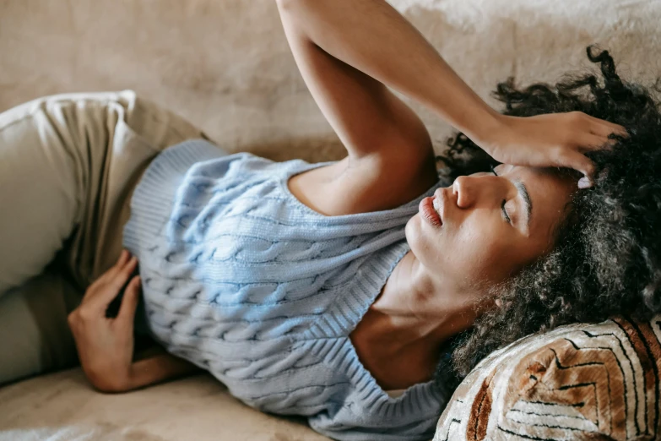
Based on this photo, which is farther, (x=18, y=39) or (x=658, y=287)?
(x=18, y=39)

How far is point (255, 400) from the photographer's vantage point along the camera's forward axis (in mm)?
1138

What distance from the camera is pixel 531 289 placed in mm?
886

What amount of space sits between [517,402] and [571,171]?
1.23 feet

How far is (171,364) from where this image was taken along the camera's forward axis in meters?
1.28

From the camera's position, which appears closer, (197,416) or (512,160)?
(512,160)

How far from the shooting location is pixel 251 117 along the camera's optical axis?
1.44 m

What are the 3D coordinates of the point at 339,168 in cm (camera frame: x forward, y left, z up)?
(112, -2, 10)

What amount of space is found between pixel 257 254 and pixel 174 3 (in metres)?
0.72

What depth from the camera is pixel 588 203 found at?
854mm

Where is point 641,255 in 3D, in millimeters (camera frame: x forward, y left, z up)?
(771, -405, -46)

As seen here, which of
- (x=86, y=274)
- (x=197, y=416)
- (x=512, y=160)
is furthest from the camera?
(x=86, y=274)

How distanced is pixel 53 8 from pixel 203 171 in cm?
63

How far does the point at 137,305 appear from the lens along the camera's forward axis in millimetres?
1260

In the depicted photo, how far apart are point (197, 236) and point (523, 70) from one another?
0.73 m

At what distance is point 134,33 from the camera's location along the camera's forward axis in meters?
1.45

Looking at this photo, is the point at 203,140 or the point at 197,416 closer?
the point at 197,416

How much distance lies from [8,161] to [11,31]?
0.54 meters

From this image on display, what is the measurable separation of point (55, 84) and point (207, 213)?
2.11 ft

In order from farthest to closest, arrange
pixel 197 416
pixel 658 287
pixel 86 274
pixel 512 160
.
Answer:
1. pixel 86 274
2. pixel 197 416
3. pixel 512 160
4. pixel 658 287

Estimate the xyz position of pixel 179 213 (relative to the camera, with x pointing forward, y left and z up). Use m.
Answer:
(1.19, 0.31, 0.01)

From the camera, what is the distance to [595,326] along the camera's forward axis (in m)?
0.75

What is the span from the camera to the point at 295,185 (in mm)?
1158
